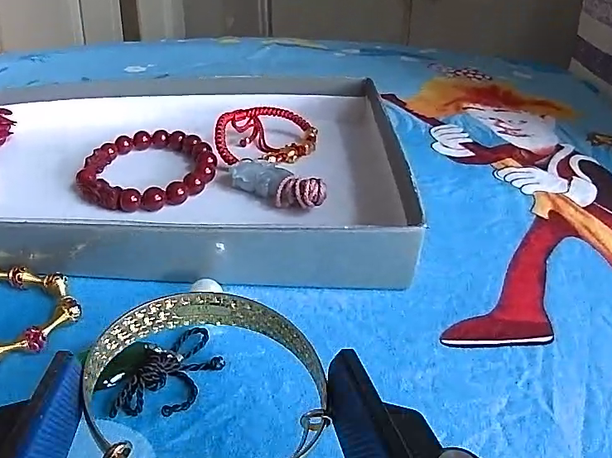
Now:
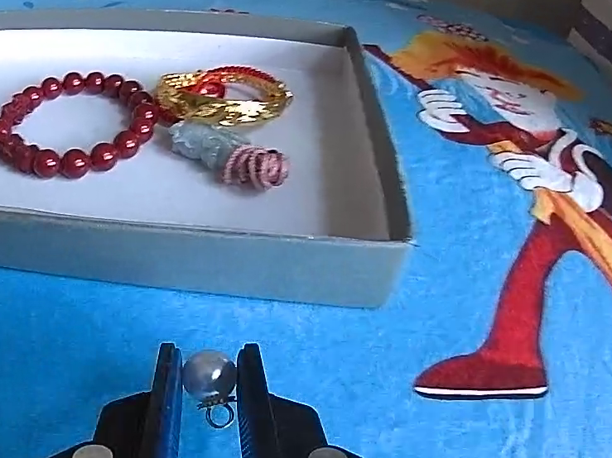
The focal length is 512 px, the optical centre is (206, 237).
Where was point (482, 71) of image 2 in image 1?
[487, 105]
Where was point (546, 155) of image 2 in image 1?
[545, 166]
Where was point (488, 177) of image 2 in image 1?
[493, 188]
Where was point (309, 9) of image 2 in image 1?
[332, 68]
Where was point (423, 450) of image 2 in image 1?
[452, 383]
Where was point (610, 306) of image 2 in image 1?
[607, 275]
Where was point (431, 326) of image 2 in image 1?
[450, 297]
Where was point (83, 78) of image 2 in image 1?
[150, 135]
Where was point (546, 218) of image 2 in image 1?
[546, 214]
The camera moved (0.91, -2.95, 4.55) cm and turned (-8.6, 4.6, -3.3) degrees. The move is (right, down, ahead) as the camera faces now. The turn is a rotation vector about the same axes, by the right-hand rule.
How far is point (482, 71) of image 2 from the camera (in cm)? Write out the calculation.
Match in image 1: (487, 105)
Lens distortion: too large to triangulate
Estimated depth ≈ 31.2 cm
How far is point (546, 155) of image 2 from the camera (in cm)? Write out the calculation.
Match in image 1: (545, 166)
Lens distortion: too large to triangulate
Estimated depth ≈ 23.9 cm
